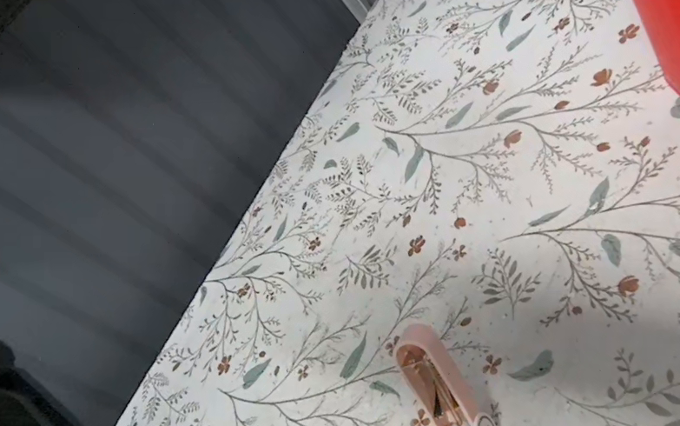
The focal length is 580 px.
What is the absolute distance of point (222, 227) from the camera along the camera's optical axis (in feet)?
2.38

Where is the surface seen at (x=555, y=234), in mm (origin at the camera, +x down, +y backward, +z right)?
(13, -352, 136)

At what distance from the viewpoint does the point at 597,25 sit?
1.446 feet

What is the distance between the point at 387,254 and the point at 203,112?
1.121 ft

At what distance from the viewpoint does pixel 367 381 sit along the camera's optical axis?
395 millimetres

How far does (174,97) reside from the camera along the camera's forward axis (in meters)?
0.69

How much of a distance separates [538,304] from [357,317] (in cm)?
15.3

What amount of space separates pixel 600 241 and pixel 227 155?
0.50m

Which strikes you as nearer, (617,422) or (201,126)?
(617,422)

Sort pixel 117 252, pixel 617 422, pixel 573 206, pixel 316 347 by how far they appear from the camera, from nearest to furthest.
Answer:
pixel 617 422 → pixel 573 206 → pixel 316 347 → pixel 117 252

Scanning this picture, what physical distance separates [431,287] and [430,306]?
15 millimetres

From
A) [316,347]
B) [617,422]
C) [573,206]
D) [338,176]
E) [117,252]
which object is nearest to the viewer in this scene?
[617,422]

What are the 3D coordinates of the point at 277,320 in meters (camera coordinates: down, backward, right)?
(0.088, -0.513, -0.051)

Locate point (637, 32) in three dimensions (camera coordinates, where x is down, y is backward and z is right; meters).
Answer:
(-0.122, -0.404, 0.216)

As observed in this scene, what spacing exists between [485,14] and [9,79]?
44.8 centimetres

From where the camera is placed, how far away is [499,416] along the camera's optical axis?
1.007 feet

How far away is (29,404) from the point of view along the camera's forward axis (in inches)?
5.35

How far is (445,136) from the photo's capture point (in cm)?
49.9

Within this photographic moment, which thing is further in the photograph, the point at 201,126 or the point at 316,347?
the point at 201,126

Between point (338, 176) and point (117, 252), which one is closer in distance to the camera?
point (338, 176)

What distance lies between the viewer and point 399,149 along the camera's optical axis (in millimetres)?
536

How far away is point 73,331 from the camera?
63.4cm

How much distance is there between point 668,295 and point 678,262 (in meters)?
0.02
